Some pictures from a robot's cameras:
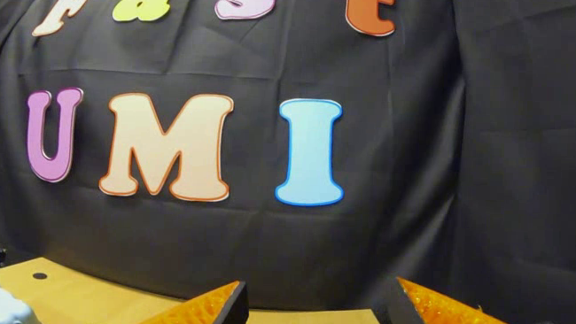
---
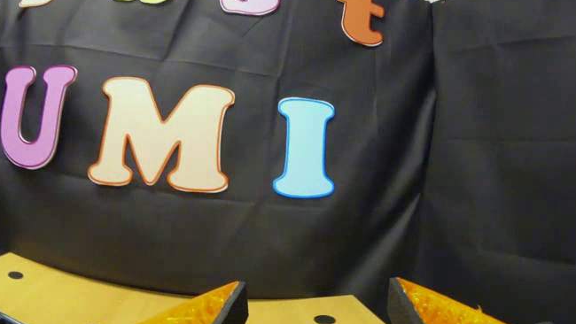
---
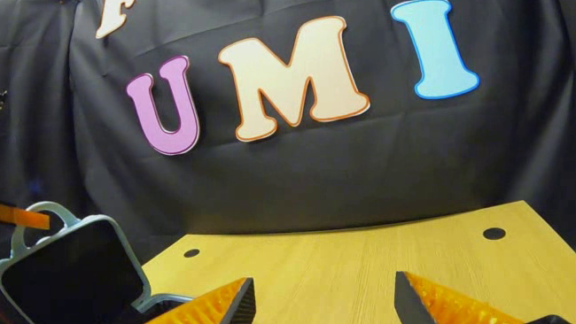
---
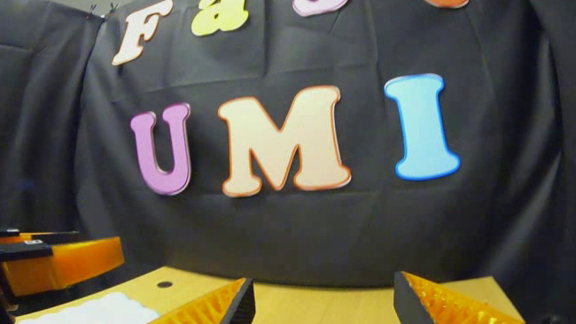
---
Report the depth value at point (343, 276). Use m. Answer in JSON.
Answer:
{"answer_m": 0.734}
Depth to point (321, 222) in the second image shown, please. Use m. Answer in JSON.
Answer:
{"answer_m": 0.216}
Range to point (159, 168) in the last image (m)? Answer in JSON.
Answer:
{"answer_m": 0.923}
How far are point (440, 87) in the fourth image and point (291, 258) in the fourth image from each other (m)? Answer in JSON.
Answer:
{"answer_m": 0.694}
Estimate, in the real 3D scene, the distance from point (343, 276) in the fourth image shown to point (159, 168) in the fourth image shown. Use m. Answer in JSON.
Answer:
{"answer_m": 0.722}
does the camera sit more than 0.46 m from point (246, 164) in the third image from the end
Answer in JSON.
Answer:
{"answer": false}
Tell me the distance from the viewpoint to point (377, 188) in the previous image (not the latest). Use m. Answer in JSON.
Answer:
{"answer_m": 0.720}
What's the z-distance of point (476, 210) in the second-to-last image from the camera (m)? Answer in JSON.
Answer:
{"answer_m": 0.653}
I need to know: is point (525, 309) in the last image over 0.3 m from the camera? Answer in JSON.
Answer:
{"answer": true}
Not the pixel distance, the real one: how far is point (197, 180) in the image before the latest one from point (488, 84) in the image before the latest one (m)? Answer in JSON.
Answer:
{"answer_m": 0.909}
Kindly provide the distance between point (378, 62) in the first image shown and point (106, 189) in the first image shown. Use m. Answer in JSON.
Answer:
{"answer_m": 0.248}
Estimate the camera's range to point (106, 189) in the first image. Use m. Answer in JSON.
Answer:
{"answer_m": 0.188}
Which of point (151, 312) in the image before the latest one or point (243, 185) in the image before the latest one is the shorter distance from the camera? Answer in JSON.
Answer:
{"answer": "point (151, 312) in the image before the latest one"}
